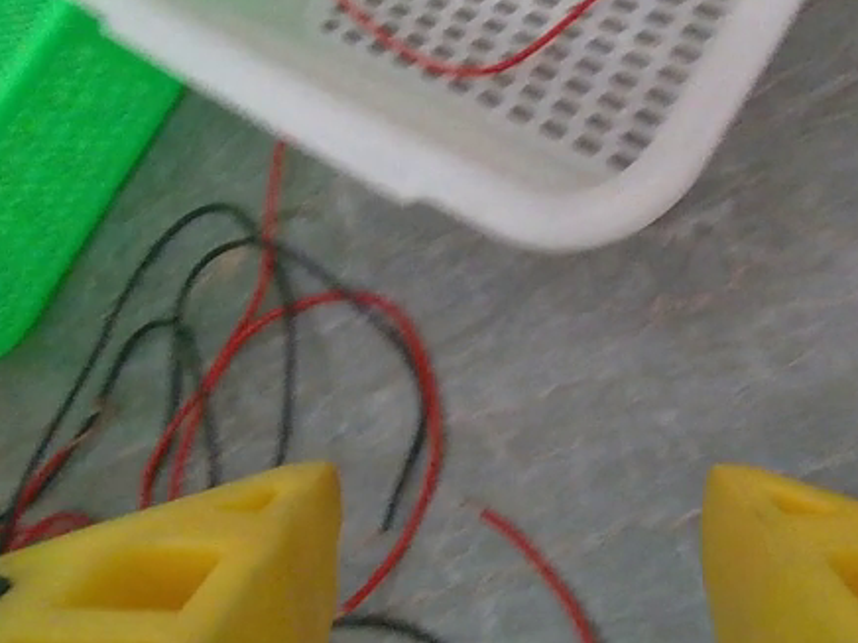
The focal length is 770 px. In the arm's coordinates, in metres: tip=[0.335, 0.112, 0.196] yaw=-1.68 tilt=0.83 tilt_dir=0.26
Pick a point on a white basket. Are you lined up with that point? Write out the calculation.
White basket: pixel (534, 205)
Going straight down, the gripper lands at: (721, 473)
Offset right in the image ≈ -0.026 m
Offset up in the image ≈ 0.063 m
Image right, in the arm's axes = (cos(yaw), sin(yaw)) = (cos(-1.68), sin(-1.68)) = (-0.109, -0.994)
Image up, in the arm's axes = (-sin(yaw), cos(yaw)) = (0.994, -0.109)
Move = offset right · image right + offset up · image up = -0.026 · (-0.109, -0.994) + 0.063 · (0.994, -0.109) = (0.065, 0.019) m
Goal = tip + move = (0.335, 0.112) + (0.065, 0.019) = (0.400, 0.131) m
Length of the move = √(0.065² + 0.019²) = 0.068 m
Lined up (within 0.02 m)? 0.068 ≥ 0.02, so no
